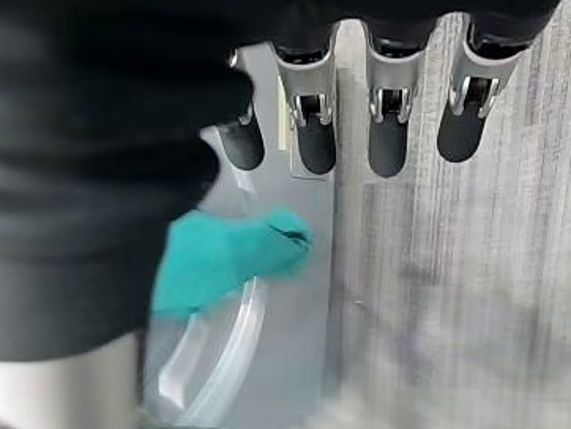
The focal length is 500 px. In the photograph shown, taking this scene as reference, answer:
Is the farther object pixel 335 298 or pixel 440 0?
pixel 335 298

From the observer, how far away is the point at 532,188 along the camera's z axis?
22.16 inches

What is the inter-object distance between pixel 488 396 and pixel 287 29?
635mm

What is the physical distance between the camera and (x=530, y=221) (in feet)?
1.85

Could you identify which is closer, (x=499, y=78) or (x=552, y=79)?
(x=499, y=78)

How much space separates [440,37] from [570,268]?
31.9 centimetres

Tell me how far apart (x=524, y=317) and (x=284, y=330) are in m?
0.31

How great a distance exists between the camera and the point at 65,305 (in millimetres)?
68

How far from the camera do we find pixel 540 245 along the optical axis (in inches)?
21.98

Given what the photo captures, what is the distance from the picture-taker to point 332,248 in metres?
0.75

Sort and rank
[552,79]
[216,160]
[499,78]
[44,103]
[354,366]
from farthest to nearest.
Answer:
[354,366], [552,79], [499,78], [216,160], [44,103]

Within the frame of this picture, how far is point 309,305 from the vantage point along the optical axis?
27.63 inches

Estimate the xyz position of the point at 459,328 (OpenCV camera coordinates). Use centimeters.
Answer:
(22.9, 14.9, 62.3)

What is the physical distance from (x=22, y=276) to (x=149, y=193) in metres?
0.02

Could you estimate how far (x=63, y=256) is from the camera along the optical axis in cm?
6.4

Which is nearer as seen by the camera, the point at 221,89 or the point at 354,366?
the point at 221,89

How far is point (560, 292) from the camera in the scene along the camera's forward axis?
0.54 meters

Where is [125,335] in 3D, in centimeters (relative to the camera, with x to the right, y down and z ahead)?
(-2.4, 1.9, 7.7)

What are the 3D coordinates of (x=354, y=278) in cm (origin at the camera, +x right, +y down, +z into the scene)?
(10.2, 9.5, 73.2)

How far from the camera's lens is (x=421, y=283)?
65.8 centimetres

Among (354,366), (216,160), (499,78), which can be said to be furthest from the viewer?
(354,366)

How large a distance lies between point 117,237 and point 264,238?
48.3 centimetres
